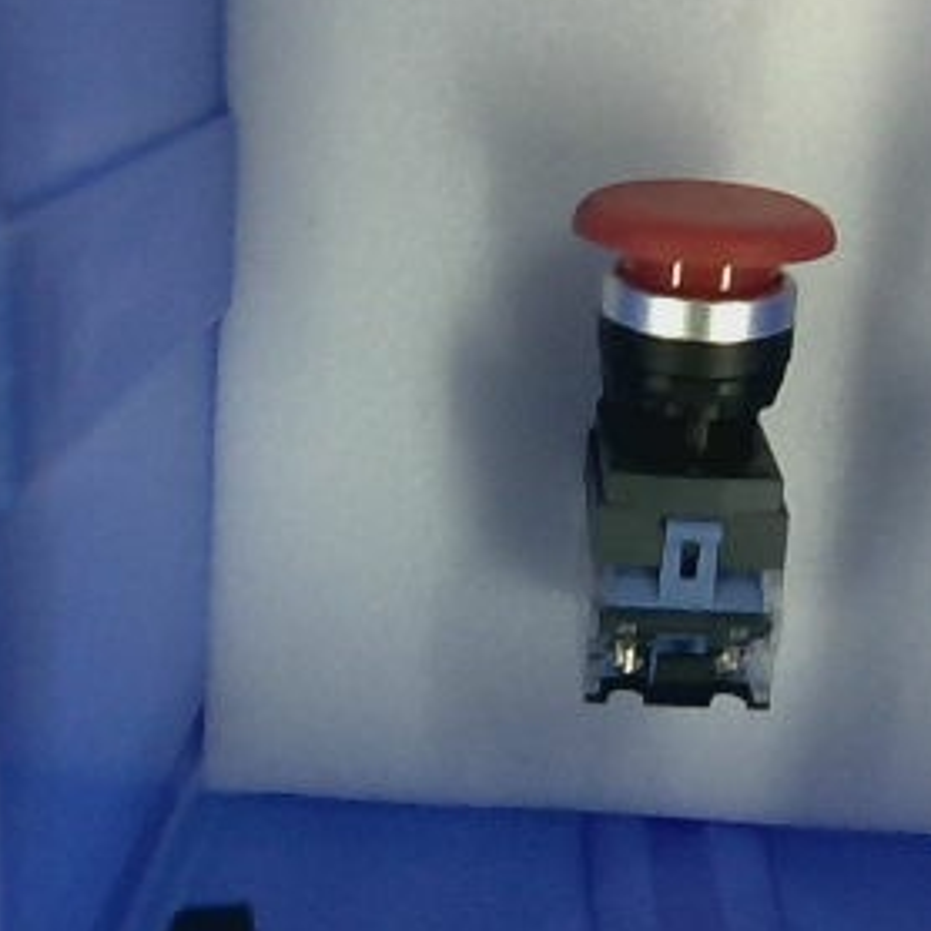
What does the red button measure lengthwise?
38 millimeters.
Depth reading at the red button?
225 millimeters.
